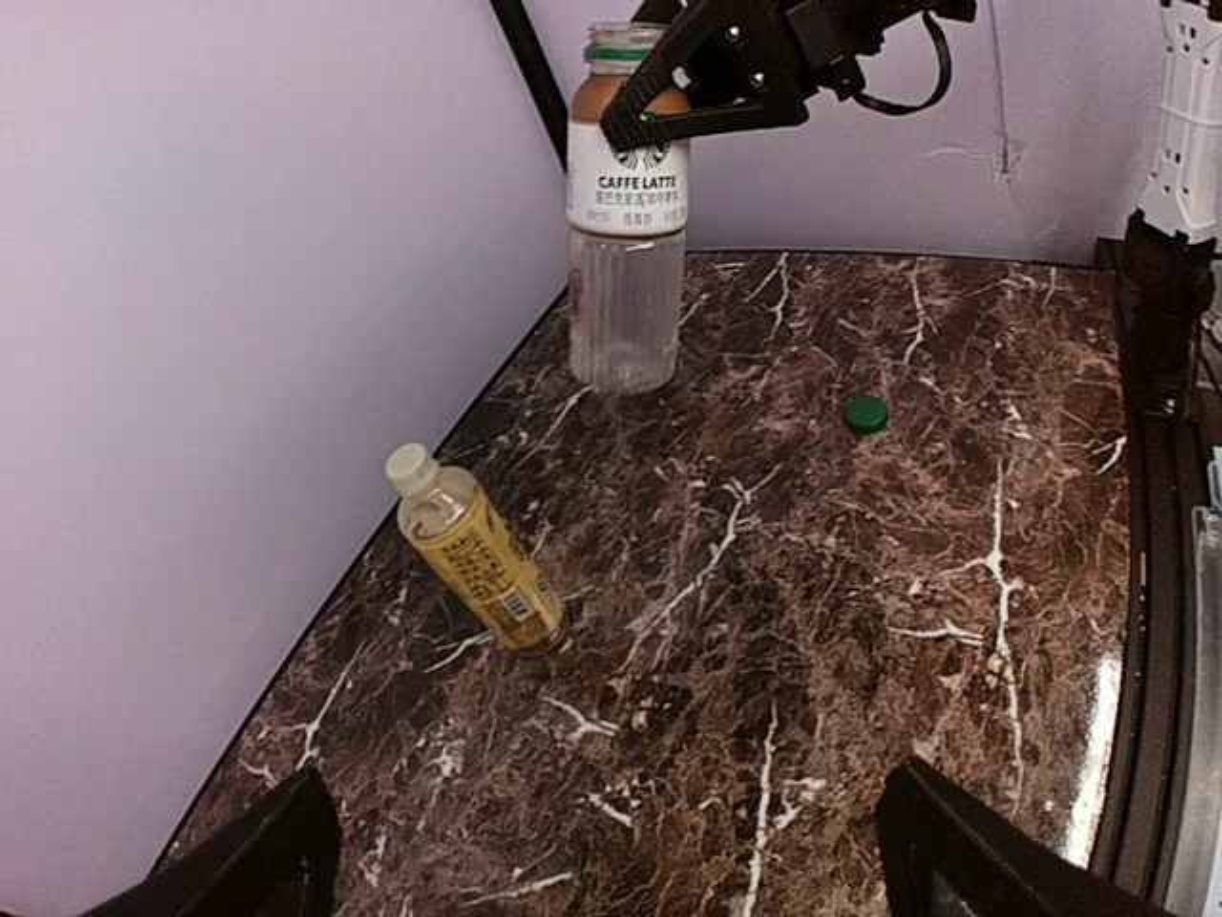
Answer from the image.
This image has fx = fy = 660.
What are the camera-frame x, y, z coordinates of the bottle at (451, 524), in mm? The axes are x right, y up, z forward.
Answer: (-92, -40, 410)
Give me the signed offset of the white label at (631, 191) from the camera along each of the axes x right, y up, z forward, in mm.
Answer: (12, 93, 215)
